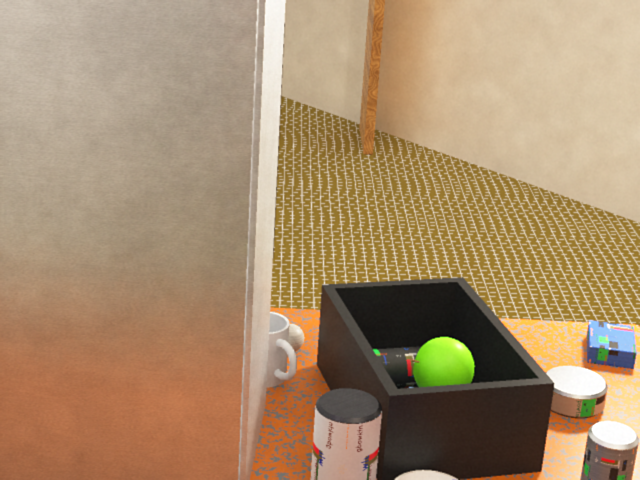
**So is the box located at (611,344) further from the camera than 0.8 m, would you say? Yes or no?**
yes

**Estimate, in the real 3D scene, the distance from the box located at (611,344) to the can located at (577,392). Answer in a sentence.**
Between the box located at (611,344) and the can located at (577,392), the distance is 0.18 m.

**Check whether the distance from the camera to point (321,369) exceeds 1.1 m. Yes or no?**
yes

**camera to the can located at (577,392) distance pls
Answer in a sentence.**
The depth of the can located at (577,392) is 1.58 m.

**How far is point (502,116) from me, looking through this camera? Answer in a sentence.**
The distance from the camera to point (502,116) is 4.46 m.

**So how far away from us is point (88,309) in this picture? Answer in a sentence.**
In this image, the depth of point (88,309) is roughly 1.27 m.

**Which has the lower depth value, point (442,265) or point (128,165)? Answer in a sentence.**
In the comparison between point (442,265) and point (128,165), the closer to the camera is point (128,165).

**From the camera's point of view, which is nearer: point (185,198) or point (456,327)? Answer in a sentence.**
Of point (456,327) and point (185,198), the one nearer the lens is point (185,198).

